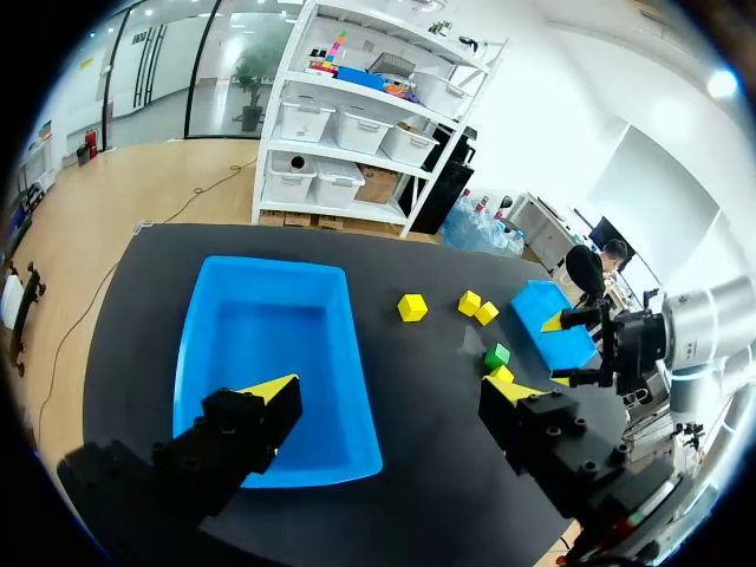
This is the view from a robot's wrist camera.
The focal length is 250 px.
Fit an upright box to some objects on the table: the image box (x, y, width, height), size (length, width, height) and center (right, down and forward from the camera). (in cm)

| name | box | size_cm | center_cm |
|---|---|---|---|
| yellow cube | [398, 294, 30, 28] | [3.4, 2.7, 3.0] | [5.1, 4.1, 37.3] |

